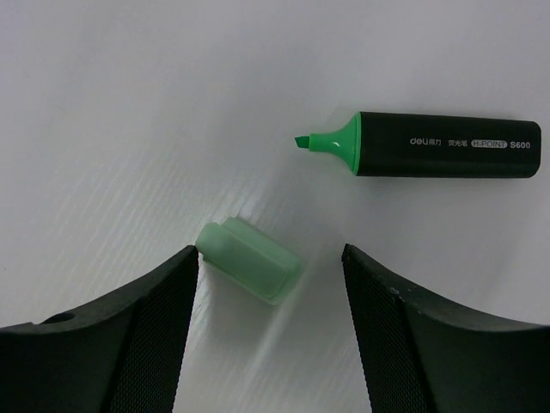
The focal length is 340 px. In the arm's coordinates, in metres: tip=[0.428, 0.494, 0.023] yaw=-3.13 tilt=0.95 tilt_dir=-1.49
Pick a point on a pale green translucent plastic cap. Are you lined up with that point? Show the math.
Pale green translucent plastic cap: at (249, 261)
Spot straight below the gripper: (269, 254)
Offset right in the image ≈ -0.008 m
Offset up in the image ≈ -0.003 m
Image right, in the arm's axes = (cos(yaw), sin(yaw)) = (cos(-3.13), sin(-3.13)) = (-1.000, -0.012)
Image up, in the arm's axes = (-sin(yaw), cos(yaw)) = (0.012, -1.000)
Move = offset right × image right + offset up × image up = -0.008 × (-1.000, -0.012) + (-0.003) × (0.012, -1.000) = (0.008, 0.003) m
Target = tip + move = (0.428, 0.494) + (0.008, 0.003) = (0.436, 0.497) m
Length of the move = √(0.008² + 0.003²) = 0.009 m
Lined up (within 0.02 m)? 0.009 < 0.02, so yes
